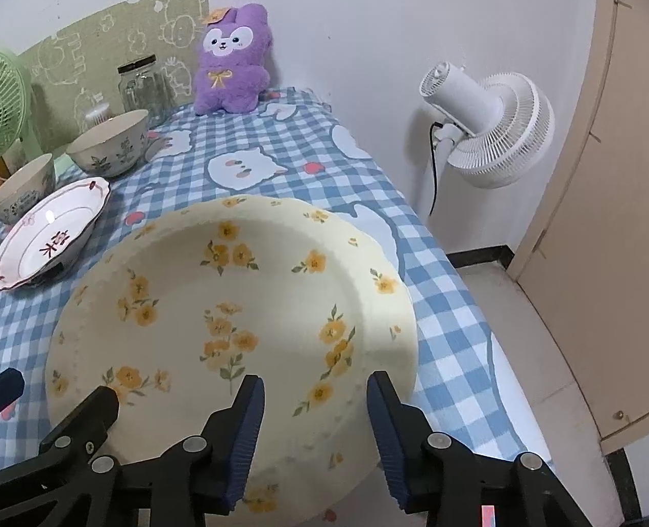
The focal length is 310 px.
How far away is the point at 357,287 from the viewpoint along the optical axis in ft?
0.537

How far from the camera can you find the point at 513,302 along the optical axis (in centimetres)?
111.1

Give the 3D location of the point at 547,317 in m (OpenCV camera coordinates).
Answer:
(0.900, 0.184, 1.021)

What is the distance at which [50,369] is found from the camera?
0.386 ft

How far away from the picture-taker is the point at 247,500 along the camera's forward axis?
84 mm

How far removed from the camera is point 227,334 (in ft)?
0.556

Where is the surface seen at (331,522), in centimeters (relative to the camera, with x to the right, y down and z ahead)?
(0.5, 12.1, 11.1)

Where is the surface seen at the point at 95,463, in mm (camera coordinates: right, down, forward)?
(-61, 51, 53)

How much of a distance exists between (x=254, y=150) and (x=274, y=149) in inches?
0.94

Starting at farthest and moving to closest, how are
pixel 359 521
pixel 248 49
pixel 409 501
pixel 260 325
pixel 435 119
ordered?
pixel 435 119, pixel 248 49, pixel 260 325, pixel 359 521, pixel 409 501

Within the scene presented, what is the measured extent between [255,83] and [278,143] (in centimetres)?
18.1

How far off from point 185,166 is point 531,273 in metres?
1.265

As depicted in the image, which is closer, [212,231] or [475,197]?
[212,231]

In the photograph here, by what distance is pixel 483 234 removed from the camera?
3.709 ft

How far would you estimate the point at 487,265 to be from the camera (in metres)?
1.255

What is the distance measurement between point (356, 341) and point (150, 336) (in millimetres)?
122

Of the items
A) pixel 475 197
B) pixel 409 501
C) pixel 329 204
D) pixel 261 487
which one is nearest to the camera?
pixel 409 501

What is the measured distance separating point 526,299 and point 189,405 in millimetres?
1351

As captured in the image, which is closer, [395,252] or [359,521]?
[359,521]

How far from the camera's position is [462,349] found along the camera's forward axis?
0.586ft

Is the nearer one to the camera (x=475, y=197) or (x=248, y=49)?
(x=248, y=49)

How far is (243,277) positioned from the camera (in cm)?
19.6

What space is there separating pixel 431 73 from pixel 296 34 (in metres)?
0.277
